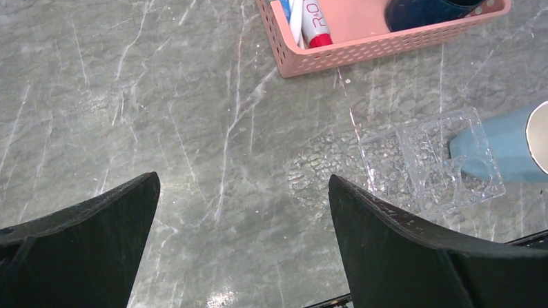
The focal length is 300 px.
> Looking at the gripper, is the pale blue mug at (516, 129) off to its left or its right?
Right
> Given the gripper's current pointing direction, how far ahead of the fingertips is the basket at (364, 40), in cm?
20.7 centimetres
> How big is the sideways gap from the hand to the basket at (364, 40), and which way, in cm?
Right 12.1 centimetres
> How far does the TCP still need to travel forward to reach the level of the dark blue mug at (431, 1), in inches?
10.6 inches
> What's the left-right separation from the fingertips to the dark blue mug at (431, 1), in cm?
Right 20.9 centimetres
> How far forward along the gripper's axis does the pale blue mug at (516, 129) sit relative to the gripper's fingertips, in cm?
12.2 centimetres
